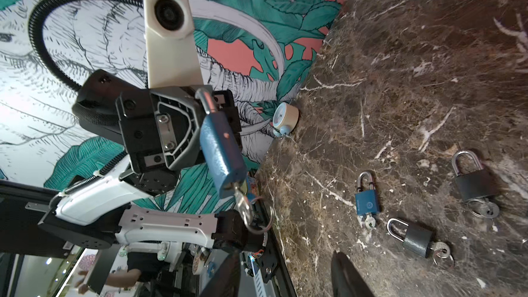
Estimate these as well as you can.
### To bring the black padlock at [475, 183] to the blue padlock at [366, 197], should the robot move it toward the left or the right side of the image?
left

### With the blue padlock at [366, 197] as the destination, does the black padlock at [475, 183] travel closer to the camera or farther from the camera?
farther

